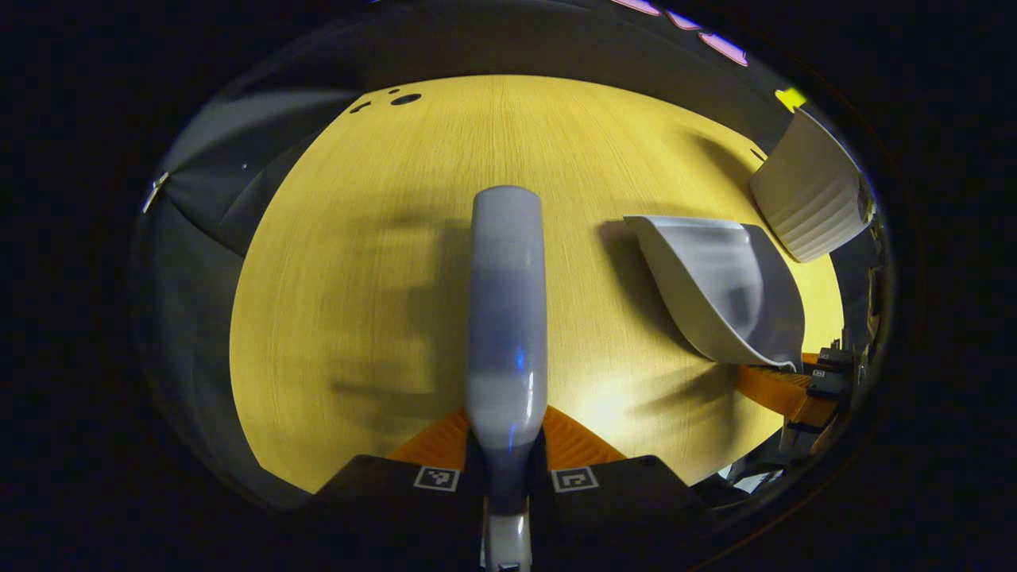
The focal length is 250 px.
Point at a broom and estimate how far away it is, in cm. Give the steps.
Location: (507, 318)
Endpoints: (466, 378), (547, 378)
Size in the image = 547 − 466 = 81 px
Real size ≈ 3.2 cm
Distance = focal length × real size / size in the image = 250 × 3.2 / 81 = 9.9 cm
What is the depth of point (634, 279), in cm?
17.7
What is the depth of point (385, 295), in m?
0.17
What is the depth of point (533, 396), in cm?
9.2
